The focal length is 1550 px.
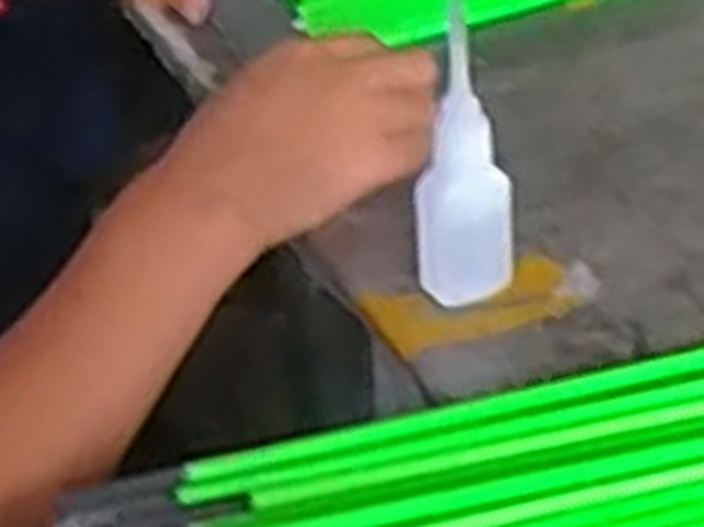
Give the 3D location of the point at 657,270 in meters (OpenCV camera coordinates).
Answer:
(0.122, 0.003, 0.609)

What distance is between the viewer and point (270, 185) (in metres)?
0.64

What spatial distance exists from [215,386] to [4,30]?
830 millimetres

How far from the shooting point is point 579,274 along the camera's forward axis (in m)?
0.61

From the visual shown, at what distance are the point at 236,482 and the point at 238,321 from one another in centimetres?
33.5

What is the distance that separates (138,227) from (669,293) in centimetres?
20.9

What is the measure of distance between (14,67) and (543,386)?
1.12m

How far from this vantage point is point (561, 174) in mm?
669

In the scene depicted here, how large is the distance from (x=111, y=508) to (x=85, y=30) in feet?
3.75

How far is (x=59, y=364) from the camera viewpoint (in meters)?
0.57

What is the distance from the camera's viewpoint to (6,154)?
1.58 m

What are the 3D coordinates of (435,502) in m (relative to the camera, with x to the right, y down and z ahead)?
(0.026, 0.075, 0.484)

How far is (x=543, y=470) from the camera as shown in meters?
0.49

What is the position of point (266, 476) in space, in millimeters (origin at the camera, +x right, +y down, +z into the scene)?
(-28, 69, 507)

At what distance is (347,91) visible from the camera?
0.66 m

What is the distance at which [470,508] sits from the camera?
480 millimetres

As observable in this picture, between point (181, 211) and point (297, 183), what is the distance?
53 millimetres

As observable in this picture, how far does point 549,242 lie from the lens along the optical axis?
0.62 meters
